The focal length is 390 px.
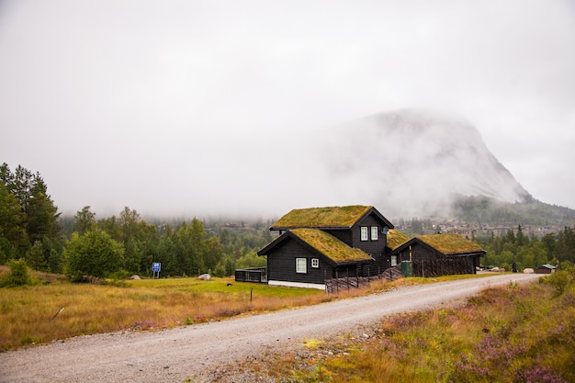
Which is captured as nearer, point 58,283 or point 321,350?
point 321,350

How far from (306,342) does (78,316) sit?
1258 cm

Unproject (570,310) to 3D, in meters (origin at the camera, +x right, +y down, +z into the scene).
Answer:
(9.45, 3.98, 13.02)

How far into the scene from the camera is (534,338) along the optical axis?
1138 centimetres

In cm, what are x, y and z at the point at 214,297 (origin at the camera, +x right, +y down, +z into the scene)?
(-548, 793, 2928)

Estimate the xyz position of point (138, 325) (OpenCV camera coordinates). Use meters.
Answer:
(-6.38, 5.74, 16.69)

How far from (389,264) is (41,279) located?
38.5m

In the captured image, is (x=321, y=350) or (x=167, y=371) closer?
(x=167, y=371)

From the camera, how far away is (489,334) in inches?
576

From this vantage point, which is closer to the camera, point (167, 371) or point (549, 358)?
point (549, 358)

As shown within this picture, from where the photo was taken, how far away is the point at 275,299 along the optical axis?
2517 cm

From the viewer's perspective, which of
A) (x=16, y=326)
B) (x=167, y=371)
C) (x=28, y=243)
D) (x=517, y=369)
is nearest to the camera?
(x=517, y=369)

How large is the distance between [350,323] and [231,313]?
249 inches

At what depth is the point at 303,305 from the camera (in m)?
22.3

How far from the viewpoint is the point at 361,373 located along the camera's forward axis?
11.2m

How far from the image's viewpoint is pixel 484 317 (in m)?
18.0

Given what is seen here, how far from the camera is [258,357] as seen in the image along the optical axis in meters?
11.8

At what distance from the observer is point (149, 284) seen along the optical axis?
45094 millimetres

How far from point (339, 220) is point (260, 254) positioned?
9.03m

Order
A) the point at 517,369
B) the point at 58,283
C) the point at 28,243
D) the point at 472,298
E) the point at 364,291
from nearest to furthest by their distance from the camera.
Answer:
the point at 517,369
the point at 472,298
the point at 364,291
the point at 58,283
the point at 28,243

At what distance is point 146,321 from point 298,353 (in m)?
8.19

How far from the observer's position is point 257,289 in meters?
35.7

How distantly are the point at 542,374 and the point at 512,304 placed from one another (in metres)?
14.8
